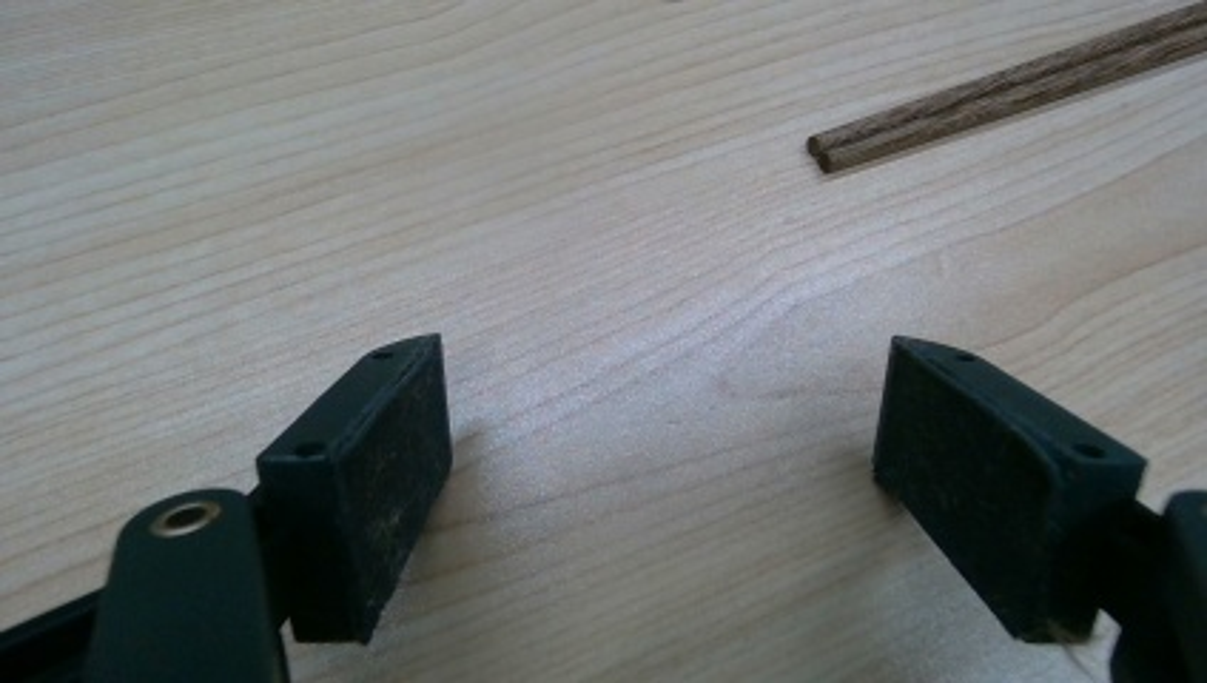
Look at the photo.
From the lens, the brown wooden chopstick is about 16.0 cm away.
